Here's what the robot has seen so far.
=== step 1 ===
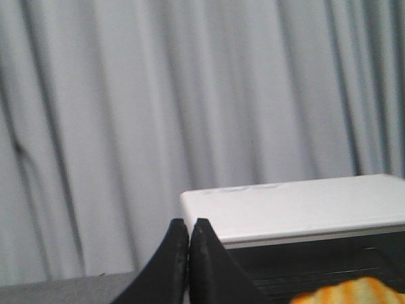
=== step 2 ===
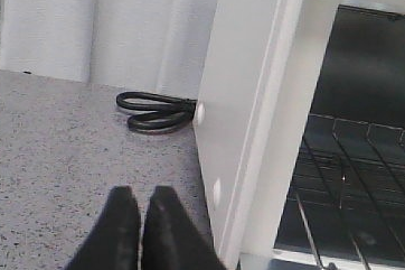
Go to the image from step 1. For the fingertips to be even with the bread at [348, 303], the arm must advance twenty centimetres.
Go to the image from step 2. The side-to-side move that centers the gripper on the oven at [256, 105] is six centimetres to the right.
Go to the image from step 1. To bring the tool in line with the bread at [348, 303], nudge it right.
